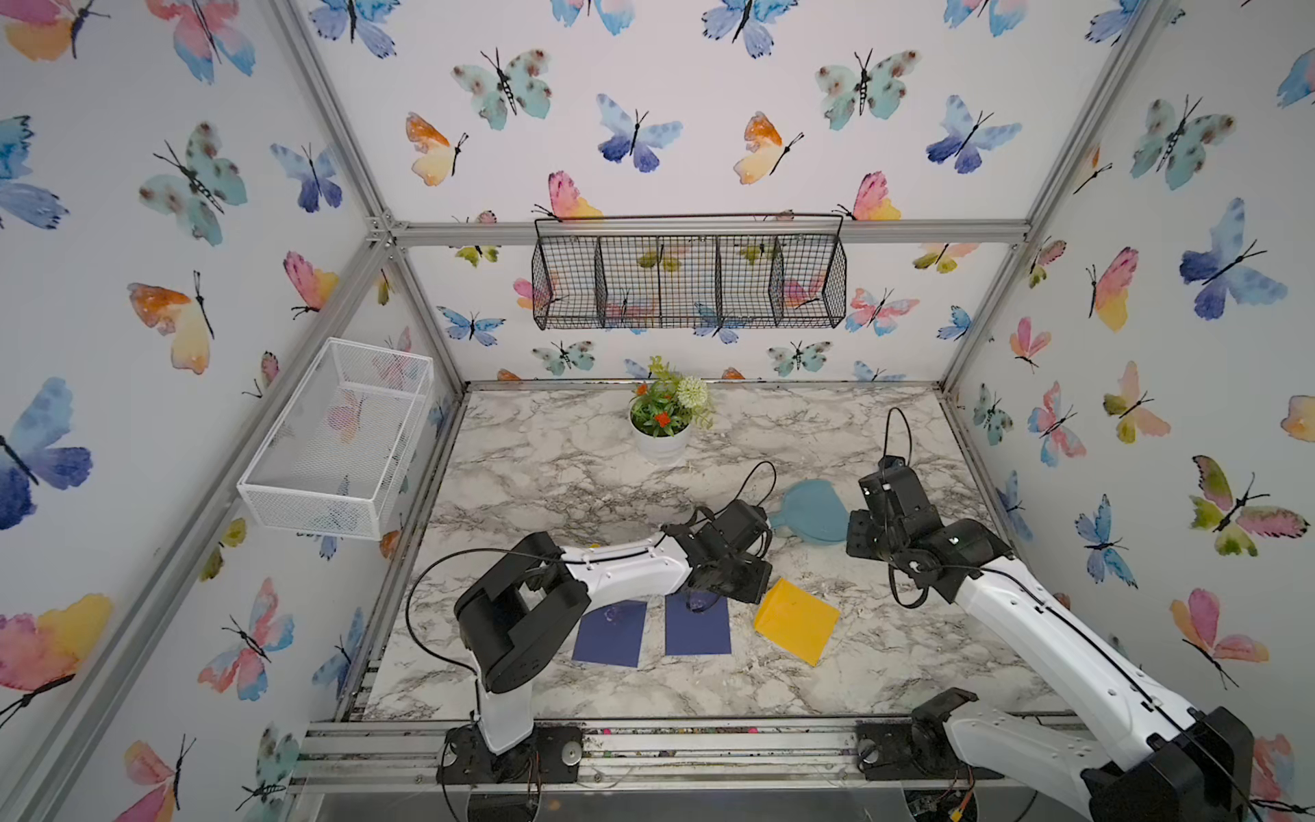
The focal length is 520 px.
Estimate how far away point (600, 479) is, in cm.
107.6
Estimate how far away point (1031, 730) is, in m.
0.561
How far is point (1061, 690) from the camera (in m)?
0.464
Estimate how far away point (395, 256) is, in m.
0.973
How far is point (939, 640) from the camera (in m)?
0.864
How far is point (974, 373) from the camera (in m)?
1.206
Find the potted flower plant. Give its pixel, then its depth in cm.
(664, 409), 97.3 cm
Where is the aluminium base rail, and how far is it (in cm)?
(671, 751), 76.7 cm
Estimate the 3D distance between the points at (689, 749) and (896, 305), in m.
0.942
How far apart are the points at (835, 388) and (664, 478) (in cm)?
47.8
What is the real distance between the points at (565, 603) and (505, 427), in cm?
77.7
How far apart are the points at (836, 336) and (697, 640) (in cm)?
72.8
